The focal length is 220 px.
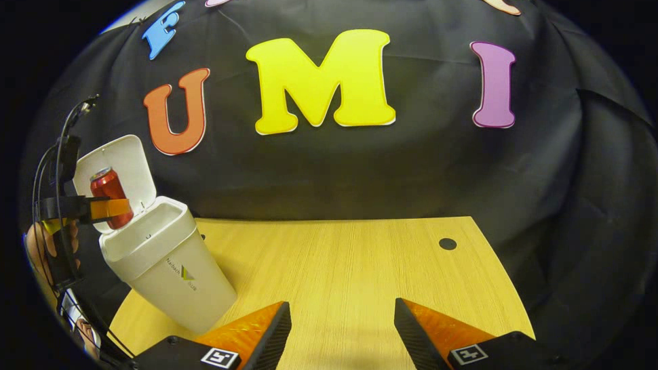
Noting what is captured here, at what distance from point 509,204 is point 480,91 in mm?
474

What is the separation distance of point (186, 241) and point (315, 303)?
0.318 meters

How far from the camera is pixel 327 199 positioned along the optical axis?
0.677 metres

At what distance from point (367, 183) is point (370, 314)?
404 millimetres

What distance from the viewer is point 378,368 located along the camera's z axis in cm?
24.9

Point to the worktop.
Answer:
[341,270]

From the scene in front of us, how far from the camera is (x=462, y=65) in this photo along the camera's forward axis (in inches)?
16.46

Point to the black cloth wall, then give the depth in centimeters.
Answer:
(422, 168), 58.2 centimeters

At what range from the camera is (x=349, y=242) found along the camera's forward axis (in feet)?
2.056

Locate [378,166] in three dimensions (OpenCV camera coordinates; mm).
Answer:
(138, -61, 593)

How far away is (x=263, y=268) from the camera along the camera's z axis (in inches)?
21.31

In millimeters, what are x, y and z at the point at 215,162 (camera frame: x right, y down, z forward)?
(-369, -90, 636)

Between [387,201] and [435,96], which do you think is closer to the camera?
[435,96]

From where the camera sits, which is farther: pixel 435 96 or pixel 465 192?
pixel 465 192

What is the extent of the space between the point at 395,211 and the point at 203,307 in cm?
64.0

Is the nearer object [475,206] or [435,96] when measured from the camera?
[435,96]

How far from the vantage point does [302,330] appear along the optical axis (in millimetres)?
353

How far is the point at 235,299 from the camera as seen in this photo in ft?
1.409

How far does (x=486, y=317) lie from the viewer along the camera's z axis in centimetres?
29.7
